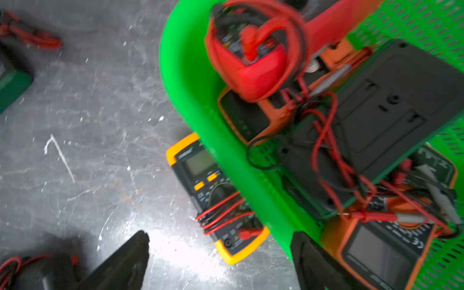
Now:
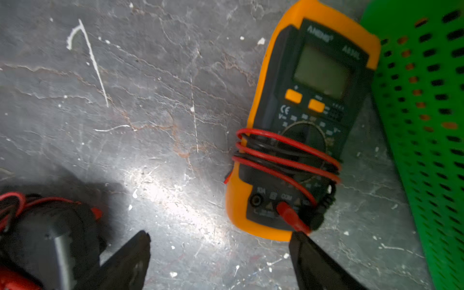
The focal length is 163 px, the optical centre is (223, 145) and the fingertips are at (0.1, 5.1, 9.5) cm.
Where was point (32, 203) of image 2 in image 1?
[27, 262]
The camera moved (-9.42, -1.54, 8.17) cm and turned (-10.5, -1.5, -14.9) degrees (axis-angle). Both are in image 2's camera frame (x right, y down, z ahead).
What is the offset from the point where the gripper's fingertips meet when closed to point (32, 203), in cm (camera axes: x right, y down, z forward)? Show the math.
Match in image 1: (27, 262)
Lens distortion: small, but non-square pixels can throw off triangulation
Estimated depth ≈ 13.2 cm
Right of the camera ≈ -15.6 cm
Down from the camera ≈ 4.4 cm
From the fingertips = (right, down, depth) − fingertips = (-15.6, 4.4, 13.2) − (0.1, 5.1, 9.5) = (-15.7, -0.7, 3.7) cm
If I closed now, would that point be between the fingertips? no
